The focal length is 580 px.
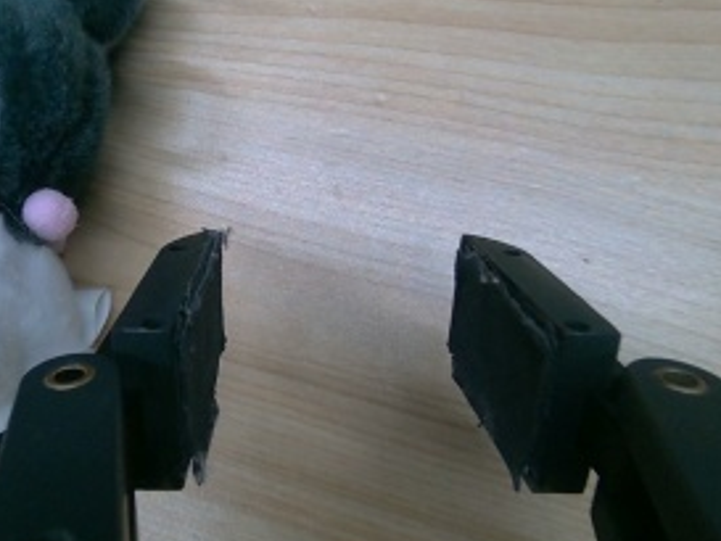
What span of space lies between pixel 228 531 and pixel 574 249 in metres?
0.093

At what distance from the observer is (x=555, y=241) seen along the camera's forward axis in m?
0.131

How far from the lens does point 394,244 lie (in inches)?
5.13

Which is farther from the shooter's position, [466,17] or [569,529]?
[466,17]

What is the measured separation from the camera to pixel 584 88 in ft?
0.468

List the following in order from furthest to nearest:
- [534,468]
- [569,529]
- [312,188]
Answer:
[312,188] > [569,529] > [534,468]

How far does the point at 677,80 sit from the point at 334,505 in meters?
0.124

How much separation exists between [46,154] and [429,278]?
0.082 m

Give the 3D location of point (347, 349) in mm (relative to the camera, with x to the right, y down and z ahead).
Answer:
(-3, 17, 123)

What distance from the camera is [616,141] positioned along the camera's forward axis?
0.138 meters

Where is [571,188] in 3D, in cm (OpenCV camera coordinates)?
(4.7, -1.8, 13.5)

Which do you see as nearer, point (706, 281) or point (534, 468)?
point (534, 468)

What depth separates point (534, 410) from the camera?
0.252 ft

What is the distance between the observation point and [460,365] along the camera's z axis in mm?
113

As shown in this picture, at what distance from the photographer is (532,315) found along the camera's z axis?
79mm

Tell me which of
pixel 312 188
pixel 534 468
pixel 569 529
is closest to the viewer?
pixel 534 468

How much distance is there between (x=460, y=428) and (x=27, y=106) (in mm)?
103

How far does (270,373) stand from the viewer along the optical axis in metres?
0.121

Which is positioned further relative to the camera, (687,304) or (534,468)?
(687,304)

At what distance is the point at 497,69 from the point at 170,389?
0.373ft

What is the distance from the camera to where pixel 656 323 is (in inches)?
4.95

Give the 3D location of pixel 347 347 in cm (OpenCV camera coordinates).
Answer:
(-0.3, 1.6, 12.3)

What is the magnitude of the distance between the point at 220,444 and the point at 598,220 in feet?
0.311
